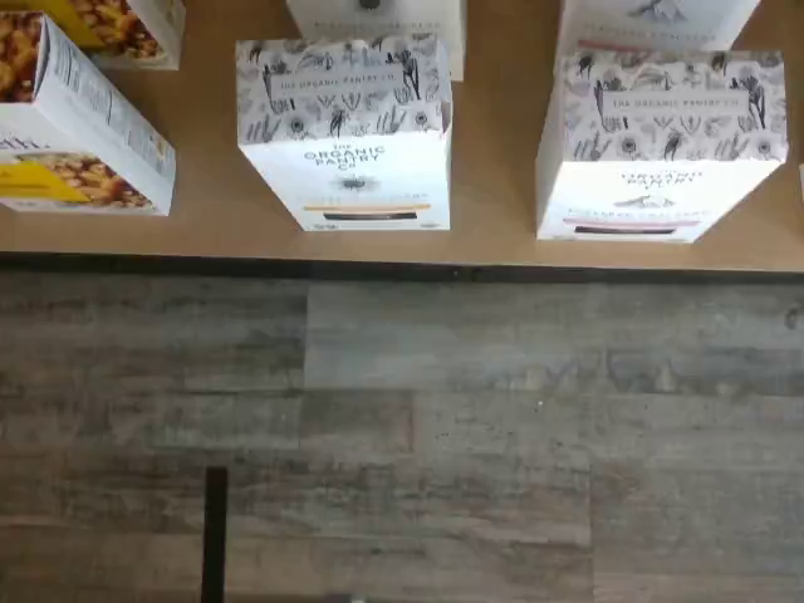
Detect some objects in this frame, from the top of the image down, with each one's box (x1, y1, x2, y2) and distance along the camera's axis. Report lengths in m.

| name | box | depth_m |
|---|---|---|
| white cracker box | [236, 34, 452, 231] | 0.432 |
| white cracker box | [536, 52, 789, 242] | 0.420 |

